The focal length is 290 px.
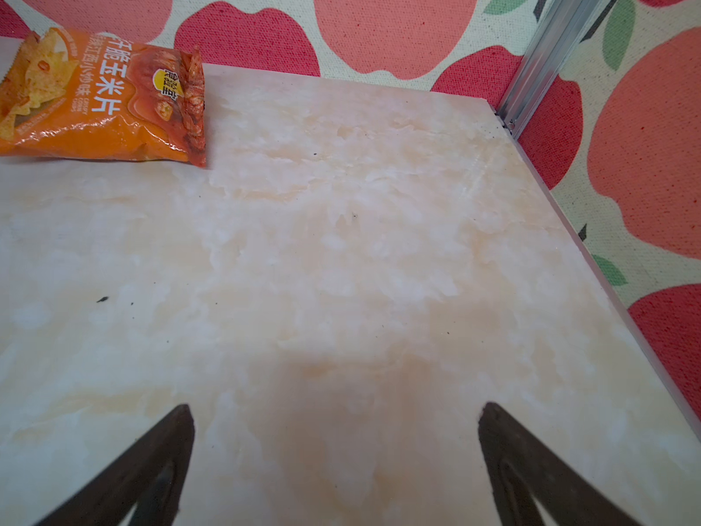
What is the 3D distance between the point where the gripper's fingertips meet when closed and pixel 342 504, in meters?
0.063

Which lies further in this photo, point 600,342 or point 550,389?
point 600,342

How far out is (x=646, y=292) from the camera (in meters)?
0.286

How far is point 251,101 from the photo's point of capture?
0.303 meters

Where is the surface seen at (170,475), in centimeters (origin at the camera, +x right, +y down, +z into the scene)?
(-5.3, 5.8, 8.5)

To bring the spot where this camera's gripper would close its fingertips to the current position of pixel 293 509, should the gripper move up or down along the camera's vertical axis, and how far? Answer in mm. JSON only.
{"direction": "down", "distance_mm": 51}

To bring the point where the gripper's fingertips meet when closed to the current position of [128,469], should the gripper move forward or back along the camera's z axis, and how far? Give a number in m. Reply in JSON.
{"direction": "back", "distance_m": 0.028}

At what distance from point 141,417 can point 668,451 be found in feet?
0.911

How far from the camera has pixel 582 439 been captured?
0.558 feet

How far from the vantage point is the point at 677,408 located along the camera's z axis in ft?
0.633

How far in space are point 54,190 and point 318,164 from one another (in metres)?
0.198

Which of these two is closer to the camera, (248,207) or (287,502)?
(287,502)

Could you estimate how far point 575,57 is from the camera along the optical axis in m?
0.358

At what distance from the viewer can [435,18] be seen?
1.110 ft

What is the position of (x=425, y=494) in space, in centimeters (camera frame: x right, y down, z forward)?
(3.4, 9.9, 14.1)

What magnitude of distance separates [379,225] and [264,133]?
143 mm

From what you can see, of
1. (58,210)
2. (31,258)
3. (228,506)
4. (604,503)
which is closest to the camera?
(604,503)

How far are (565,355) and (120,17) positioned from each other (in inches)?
21.13

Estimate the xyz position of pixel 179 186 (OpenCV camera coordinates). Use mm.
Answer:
(-133, -56, 219)

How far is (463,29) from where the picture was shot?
347 millimetres

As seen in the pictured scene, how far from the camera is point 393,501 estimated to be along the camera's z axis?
13.7cm

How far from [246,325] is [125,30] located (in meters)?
0.397

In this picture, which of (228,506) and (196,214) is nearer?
(228,506)

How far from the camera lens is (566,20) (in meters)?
0.345

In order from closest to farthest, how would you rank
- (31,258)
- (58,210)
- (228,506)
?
(228,506)
(31,258)
(58,210)

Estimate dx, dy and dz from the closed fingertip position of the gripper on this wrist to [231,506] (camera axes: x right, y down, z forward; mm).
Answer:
(-45, 48, 28)

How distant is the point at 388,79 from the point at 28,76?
1.170 feet
